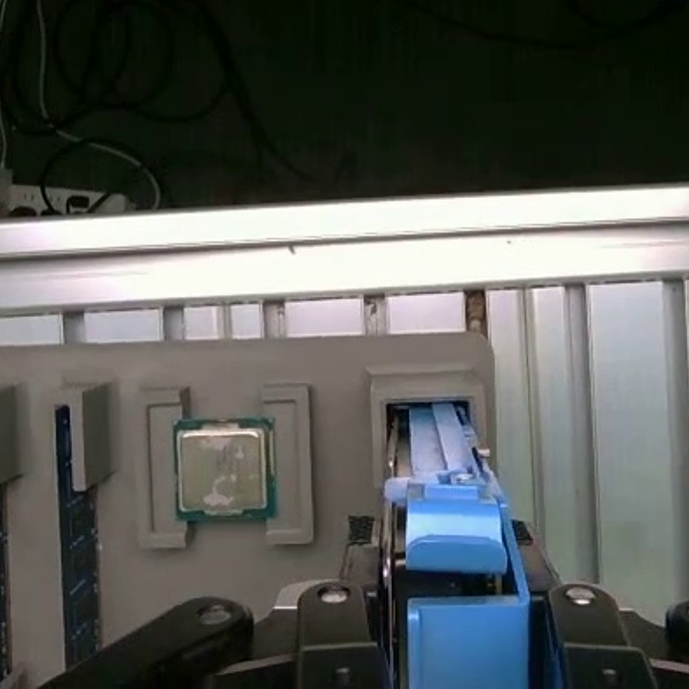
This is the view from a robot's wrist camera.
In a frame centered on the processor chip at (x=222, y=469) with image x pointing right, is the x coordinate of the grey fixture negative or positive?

negative

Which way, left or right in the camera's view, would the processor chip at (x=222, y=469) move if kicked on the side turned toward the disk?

left

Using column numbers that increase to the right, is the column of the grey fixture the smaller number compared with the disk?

yes

